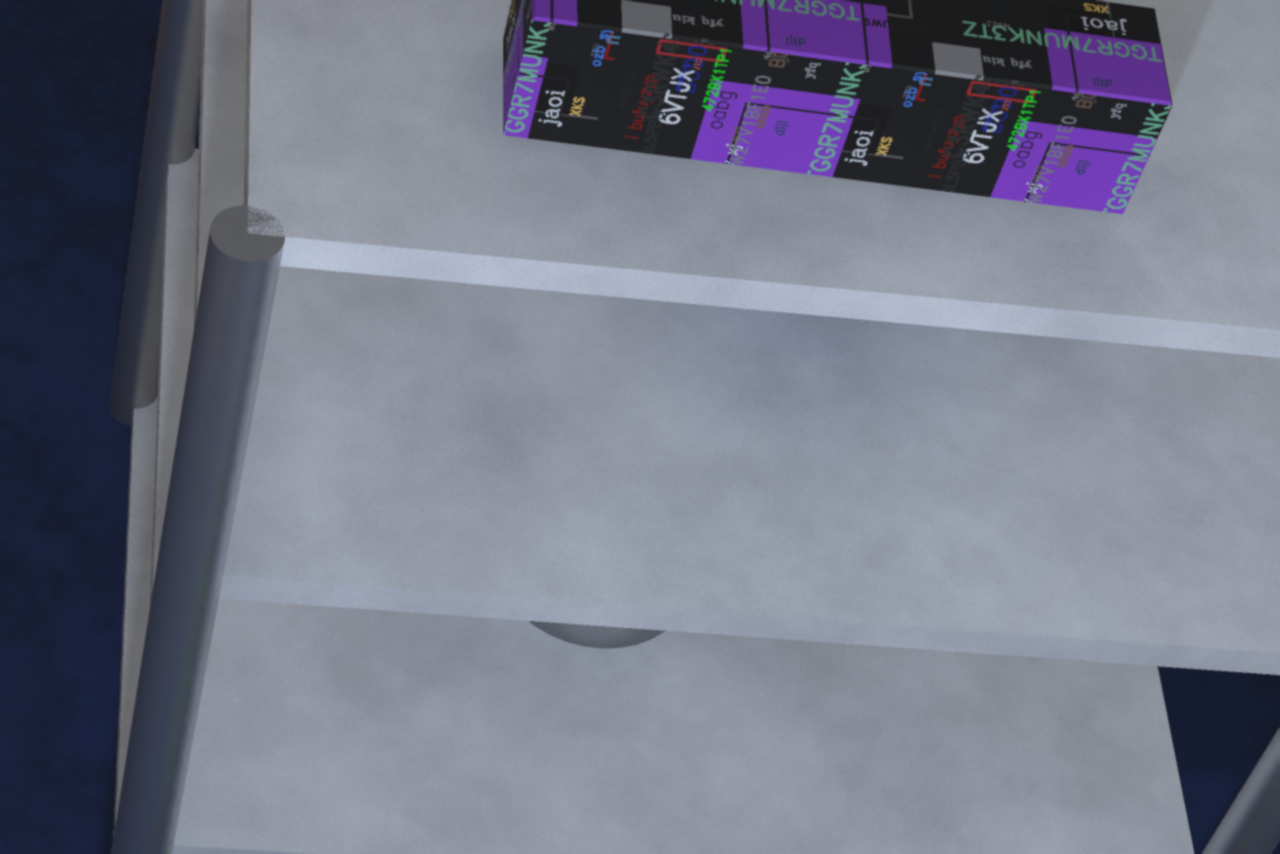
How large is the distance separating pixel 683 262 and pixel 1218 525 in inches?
10.34

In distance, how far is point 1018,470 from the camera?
1.075 m

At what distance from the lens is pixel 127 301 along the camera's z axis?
1353 millimetres

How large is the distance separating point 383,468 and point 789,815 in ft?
0.723

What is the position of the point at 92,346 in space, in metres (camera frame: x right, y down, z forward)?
(-0.234, -0.034, 1.429)

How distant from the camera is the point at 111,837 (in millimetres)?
1277

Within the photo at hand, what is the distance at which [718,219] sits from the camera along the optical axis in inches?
35.81

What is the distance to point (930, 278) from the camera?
0.912 meters

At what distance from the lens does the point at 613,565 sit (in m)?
1.016

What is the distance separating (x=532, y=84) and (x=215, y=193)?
0.213 meters

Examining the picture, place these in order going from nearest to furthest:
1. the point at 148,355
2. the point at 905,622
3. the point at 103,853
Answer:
the point at 905,622
the point at 103,853
the point at 148,355

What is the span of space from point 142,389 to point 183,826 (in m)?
0.330

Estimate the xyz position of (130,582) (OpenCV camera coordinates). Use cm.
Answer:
(-20.4, 6.2, 134.0)

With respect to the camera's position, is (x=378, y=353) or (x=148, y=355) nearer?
(x=378, y=353)

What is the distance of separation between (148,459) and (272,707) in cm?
27.0

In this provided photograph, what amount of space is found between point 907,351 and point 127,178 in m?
0.515

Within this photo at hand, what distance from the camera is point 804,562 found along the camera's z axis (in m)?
1.032

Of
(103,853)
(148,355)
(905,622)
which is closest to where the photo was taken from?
(905,622)

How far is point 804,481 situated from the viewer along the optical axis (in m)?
1.053

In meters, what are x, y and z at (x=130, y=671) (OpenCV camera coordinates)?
(-0.200, 0.096, 1.313)

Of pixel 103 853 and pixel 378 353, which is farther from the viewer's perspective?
pixel 103 853

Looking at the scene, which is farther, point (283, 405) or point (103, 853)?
point (103, 853)

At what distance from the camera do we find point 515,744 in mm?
1147
